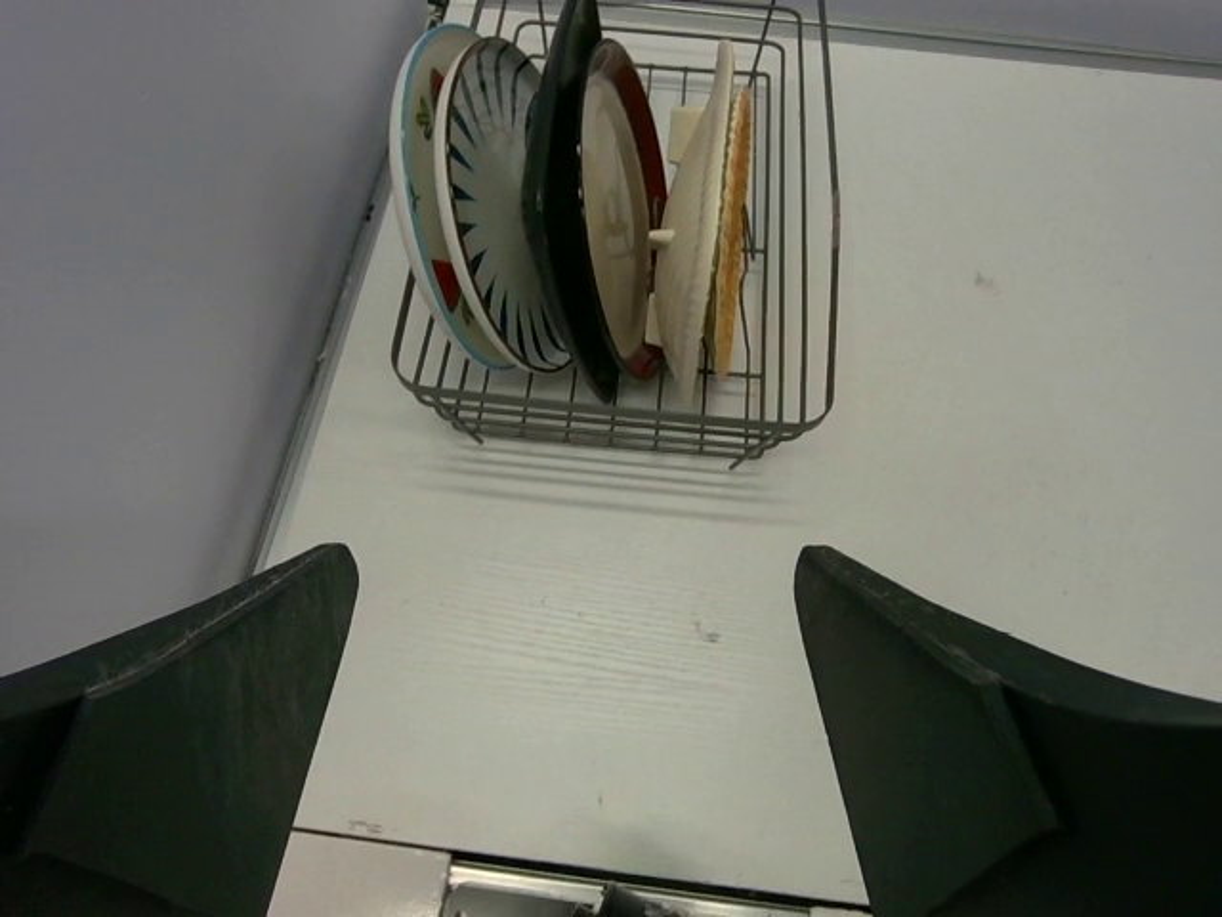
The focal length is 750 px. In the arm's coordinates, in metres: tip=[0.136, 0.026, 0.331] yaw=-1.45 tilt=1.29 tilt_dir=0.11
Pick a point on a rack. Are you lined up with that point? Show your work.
Rack: at (778, 392)
Going straight down, the gripper lands at: (592, 715)
Gap right in the picture ~ 0.132 m
Gap up in the picture ~ 0.221 m
Picture right, in the arm's axes = (cos(yaw), sin(yaw)) = (cos(-1.45), sin(-1.45)) = (0.121, -0.993)
Picture up, in the arm's axes = (-sin(yaw), cos(yaw)) = (0.993, 0.121)
Move = gap right * picture right + gap up * picture up = 0.132 * (0.121, -0.993) + 0.221 * (0.993, 0.121) = (0.235, -0.104) m
Target = tip + move = (0.136, 0.026) + (0.235, -0.104) = (0.371, -0.078) m
Length of the move = sqrt(0.235**2 + (-0.104)**2) = 0.257 m
Lined up (within 0.02 m)? 0.257 >= 0.02, so no
